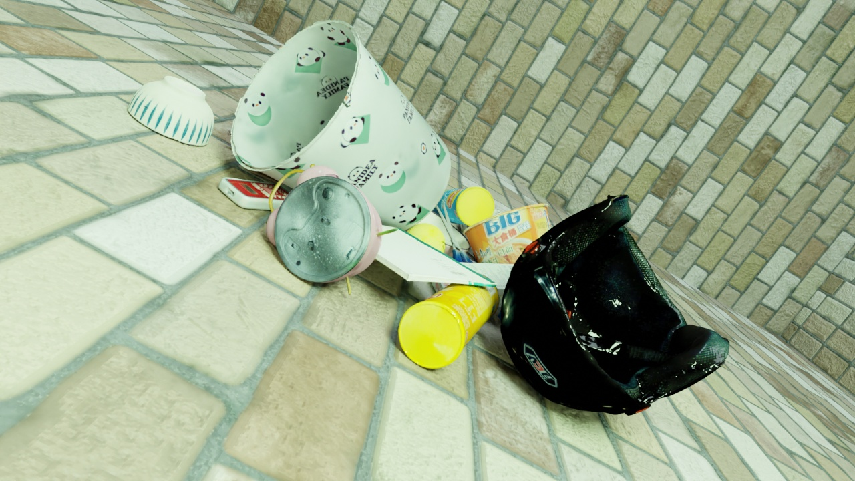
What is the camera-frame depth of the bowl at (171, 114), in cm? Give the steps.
Edges: (135, 93), (213, 127)
True size parallel to the image plane: about 12.4 cm
Size in pixels = sqrt((213 - 135)^2 + (127 - 93)^2) = 85 px
Focal length: about 610 px
Depth = focal length * true size / size in pixels = 610 * 12.4 / 85 = 89.0 cm
